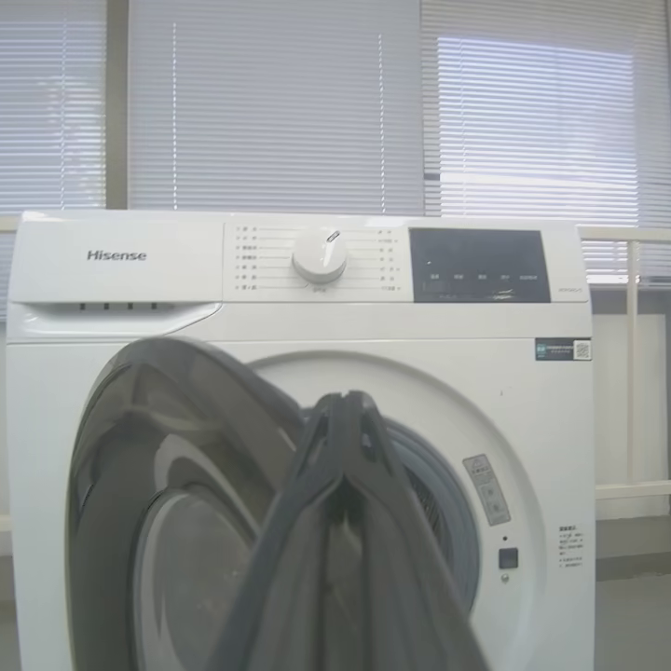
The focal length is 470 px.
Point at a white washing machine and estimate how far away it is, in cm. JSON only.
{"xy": [417, 310], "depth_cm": 46.9}
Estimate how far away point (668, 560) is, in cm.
126.9
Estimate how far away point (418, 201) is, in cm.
128.0
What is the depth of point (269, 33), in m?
1.233
